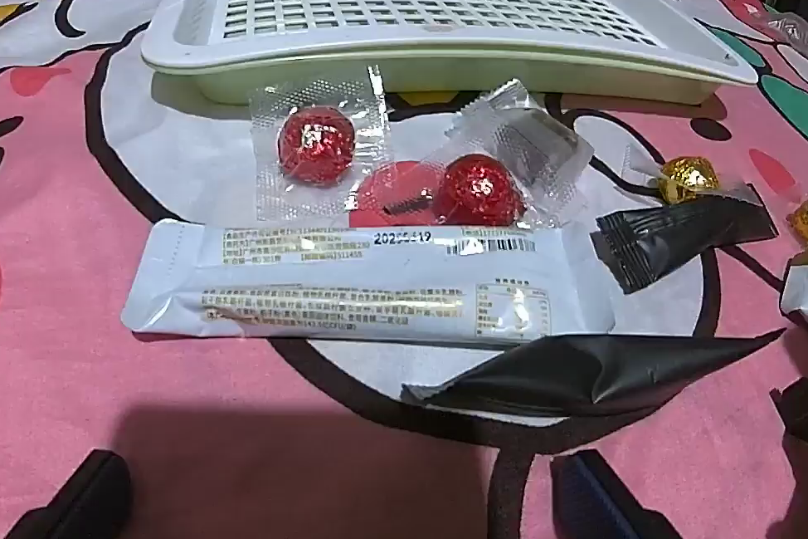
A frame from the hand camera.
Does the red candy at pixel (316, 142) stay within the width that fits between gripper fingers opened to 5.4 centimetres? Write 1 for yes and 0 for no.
1
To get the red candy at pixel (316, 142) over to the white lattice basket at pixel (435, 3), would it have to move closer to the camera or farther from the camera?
farther
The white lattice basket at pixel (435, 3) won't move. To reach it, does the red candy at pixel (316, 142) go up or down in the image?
up
